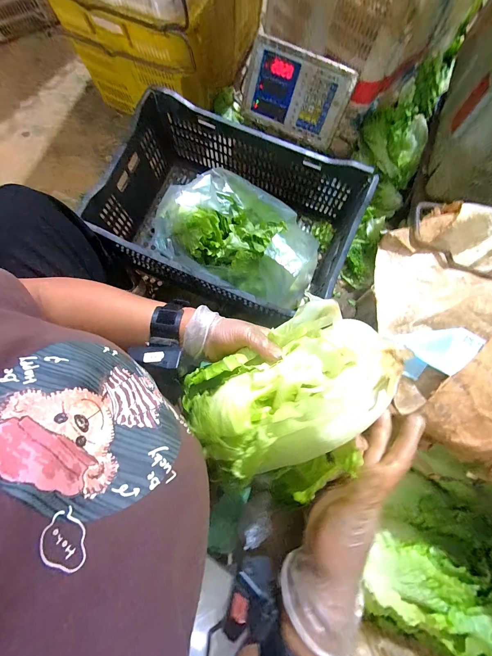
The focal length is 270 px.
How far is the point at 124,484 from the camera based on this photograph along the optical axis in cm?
17.8

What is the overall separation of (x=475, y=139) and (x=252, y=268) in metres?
0.619

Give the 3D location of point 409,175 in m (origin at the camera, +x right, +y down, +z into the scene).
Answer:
(0.558, -0.520, 0.922)

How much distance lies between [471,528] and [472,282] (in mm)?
366

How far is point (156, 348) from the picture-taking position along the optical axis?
1.051 ft

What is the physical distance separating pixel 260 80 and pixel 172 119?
0.807ft

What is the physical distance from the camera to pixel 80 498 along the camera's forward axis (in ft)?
0.524

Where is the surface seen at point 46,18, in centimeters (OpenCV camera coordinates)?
(-72.0, -111.9, 97.7)

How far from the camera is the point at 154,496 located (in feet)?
0.593

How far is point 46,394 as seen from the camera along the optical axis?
0.179 metres

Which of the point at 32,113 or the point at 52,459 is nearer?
the point at 52,459

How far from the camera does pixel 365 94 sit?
2.626ft

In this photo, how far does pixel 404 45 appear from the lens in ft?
2.327

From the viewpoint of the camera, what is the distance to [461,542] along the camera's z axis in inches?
15.99

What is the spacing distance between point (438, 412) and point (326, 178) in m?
0.618

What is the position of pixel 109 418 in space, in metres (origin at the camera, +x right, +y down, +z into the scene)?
(-0.101, 0.067, 0.201)

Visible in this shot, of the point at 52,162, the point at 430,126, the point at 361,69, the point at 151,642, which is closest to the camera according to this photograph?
the point at 151,642

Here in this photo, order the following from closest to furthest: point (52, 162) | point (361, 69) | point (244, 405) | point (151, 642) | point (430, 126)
point (151, 642) → point (244, 405) → point (361, 69) → point (430, 126) → point (52, 162)

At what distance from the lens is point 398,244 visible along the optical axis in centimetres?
42.6

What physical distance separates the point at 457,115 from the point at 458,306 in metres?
0.685

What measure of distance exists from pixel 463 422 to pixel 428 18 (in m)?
1.015

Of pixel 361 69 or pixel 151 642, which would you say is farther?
pixel 361 69

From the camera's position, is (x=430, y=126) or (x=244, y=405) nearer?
(x=244, y=405)
